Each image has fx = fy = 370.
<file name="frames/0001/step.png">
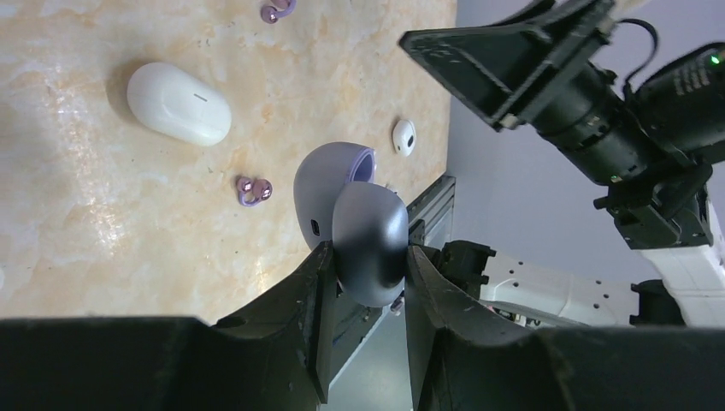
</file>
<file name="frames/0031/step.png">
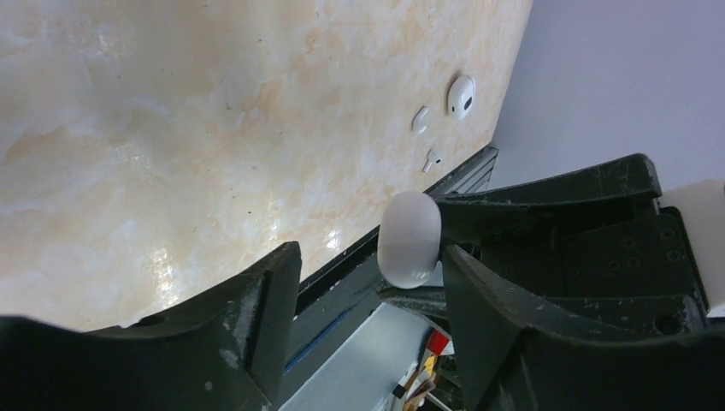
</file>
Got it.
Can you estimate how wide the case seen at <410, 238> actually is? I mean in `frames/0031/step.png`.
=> Around 0.023 metres, I'd say.
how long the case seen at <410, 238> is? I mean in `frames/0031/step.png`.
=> My estimate is 0.038 metres.
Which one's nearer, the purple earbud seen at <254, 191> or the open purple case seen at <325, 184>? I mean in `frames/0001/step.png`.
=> It's the open purple case.
